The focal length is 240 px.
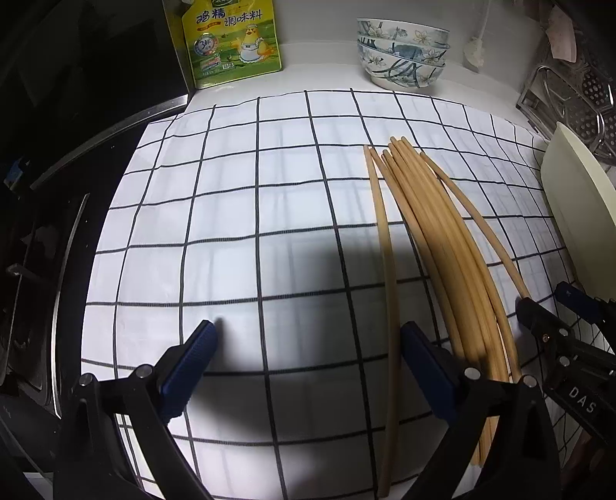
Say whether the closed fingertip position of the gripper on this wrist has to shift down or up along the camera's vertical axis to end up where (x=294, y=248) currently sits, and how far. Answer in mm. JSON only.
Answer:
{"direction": "up", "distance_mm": 40}

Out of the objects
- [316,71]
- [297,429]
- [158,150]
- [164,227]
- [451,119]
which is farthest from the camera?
[316,71]

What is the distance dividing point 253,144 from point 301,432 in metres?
0.20

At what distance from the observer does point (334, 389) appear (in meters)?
0.10

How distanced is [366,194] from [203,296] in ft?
0.39

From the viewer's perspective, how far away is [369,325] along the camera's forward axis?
0.12 meters

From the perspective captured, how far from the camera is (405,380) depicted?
0.10m

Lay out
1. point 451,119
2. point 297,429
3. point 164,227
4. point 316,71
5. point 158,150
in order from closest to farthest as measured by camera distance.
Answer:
1. point 297,429
2. point 164,227
3. point 158,150
4. point 451,119
5. point 316,71

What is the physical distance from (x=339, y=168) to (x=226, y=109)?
133 millimetres

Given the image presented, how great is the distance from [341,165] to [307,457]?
0.18 meters

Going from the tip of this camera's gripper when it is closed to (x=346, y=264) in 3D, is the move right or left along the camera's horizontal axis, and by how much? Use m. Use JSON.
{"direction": "right", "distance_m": 0.022}

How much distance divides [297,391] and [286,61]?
39.2 centimetres

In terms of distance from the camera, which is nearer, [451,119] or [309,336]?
[309,336]

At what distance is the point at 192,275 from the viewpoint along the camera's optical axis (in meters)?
0.12

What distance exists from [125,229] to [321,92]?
210 millimetres

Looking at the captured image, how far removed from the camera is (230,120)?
181 millimetres

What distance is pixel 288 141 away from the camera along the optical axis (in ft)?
0.56

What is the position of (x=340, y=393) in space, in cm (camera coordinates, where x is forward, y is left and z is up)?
(10.0, -1.6, -6.6)

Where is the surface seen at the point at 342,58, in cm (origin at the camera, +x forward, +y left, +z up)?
(26.2, -5.4, 30.6)

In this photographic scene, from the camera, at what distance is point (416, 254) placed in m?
0.13

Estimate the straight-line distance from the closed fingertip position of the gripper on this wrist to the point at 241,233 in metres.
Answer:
0.06

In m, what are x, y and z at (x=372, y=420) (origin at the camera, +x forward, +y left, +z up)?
(0.093, -0.032, -0.081)

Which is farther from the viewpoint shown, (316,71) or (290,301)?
(316,71)

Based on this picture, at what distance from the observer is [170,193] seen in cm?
15.0

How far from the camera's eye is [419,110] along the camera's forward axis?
0.19 meters

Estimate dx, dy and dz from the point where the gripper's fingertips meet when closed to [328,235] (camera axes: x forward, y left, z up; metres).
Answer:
(0.007, -0.012, 0.048)
